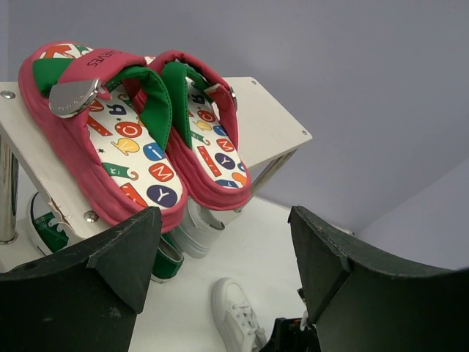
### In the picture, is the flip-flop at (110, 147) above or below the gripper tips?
Above

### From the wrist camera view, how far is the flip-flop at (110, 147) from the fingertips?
150 mm

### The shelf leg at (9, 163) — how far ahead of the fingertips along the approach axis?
140 mm

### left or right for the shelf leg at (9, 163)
Left

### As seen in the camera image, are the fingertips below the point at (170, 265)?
No

